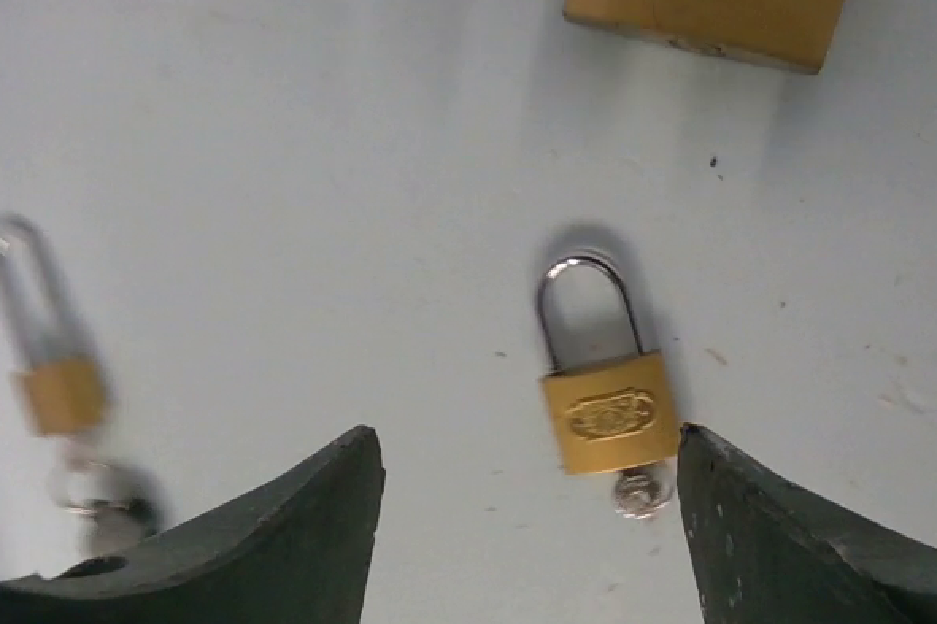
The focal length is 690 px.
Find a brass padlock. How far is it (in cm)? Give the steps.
Location: (607, 397)
Endpoints: (570, 255), (629, 471)
Span in the image = sqrt((629 - 570)^2 + (471 - 255)^2) = 224 px
Actual span: about 6.6 cm
Distance from the camera = focal length * actual span / span in the image = 690 * 6.6 / 224 = 20.3 cm
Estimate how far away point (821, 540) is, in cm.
8.4
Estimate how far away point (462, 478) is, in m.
0.23
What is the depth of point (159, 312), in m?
0.25
